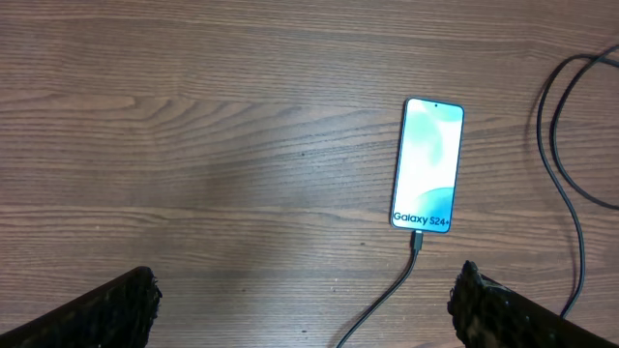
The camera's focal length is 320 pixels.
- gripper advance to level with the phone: 265mm
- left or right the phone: right
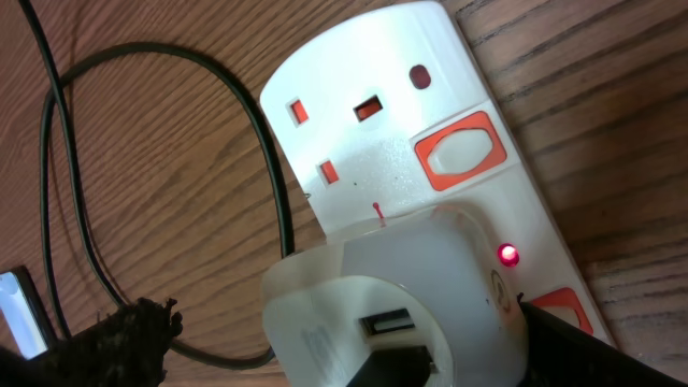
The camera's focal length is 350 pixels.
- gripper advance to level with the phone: 171mm
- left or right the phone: left
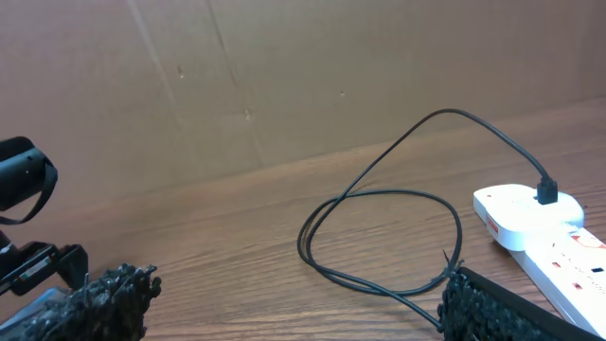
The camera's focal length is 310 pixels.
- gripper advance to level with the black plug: 162mm
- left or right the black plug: right
